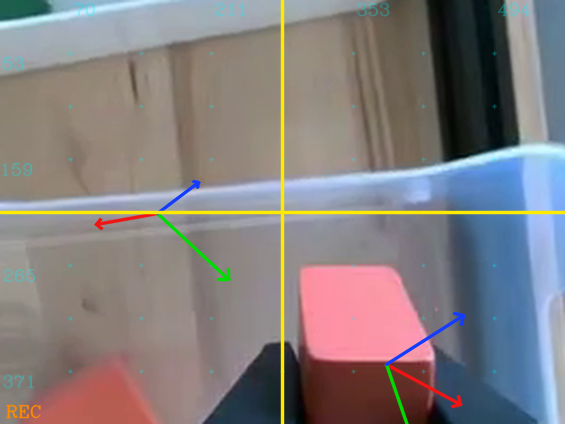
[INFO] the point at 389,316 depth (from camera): 89 millimetres
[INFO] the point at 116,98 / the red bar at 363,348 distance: 171 millimetres
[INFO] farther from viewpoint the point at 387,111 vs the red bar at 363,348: The point at 387,111
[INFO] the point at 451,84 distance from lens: 259 millimetres
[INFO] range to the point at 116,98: 230 millimetres
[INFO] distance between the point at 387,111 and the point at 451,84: 26 millimetres
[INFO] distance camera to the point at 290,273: 239 millimetres
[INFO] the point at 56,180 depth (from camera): 223 millimetres
